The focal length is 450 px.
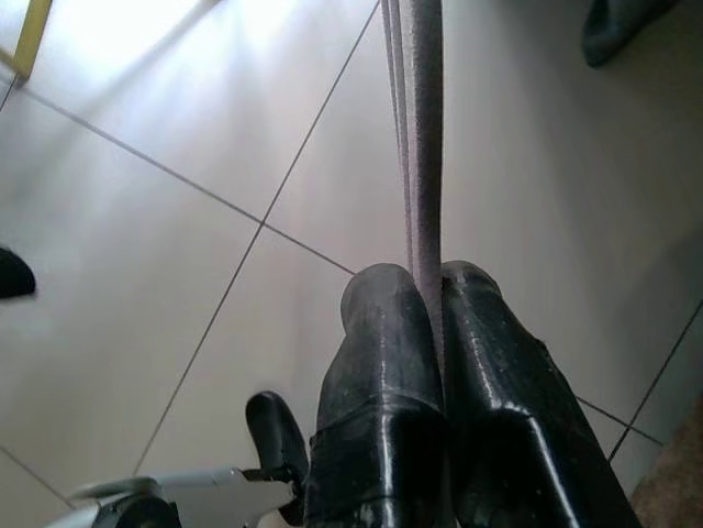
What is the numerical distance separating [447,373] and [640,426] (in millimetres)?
578

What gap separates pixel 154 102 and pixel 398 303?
71.6 cm

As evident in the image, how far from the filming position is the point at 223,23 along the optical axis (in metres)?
0.65

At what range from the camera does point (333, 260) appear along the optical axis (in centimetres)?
60.6

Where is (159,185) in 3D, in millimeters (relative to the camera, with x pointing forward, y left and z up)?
(660, 289, 107)

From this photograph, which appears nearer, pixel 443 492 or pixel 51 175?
pixel 443 492

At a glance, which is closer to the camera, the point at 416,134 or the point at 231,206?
the point at 416,134

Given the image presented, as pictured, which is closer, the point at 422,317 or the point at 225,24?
the point at 422,317

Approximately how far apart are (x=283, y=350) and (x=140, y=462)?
0.938 ft

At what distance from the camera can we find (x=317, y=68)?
2.042 feet

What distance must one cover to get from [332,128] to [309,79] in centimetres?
8.0

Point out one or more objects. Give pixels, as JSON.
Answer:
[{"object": "hanger", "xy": [424, 133]}]

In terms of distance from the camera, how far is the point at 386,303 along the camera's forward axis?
2.72 inches

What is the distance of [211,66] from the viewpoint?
0.65 meters

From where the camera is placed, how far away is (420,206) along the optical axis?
0.07 m

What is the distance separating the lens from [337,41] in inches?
24.42

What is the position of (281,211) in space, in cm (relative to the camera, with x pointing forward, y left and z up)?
(62.0, 10.0, 6.4)

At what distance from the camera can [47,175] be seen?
0.71 metres
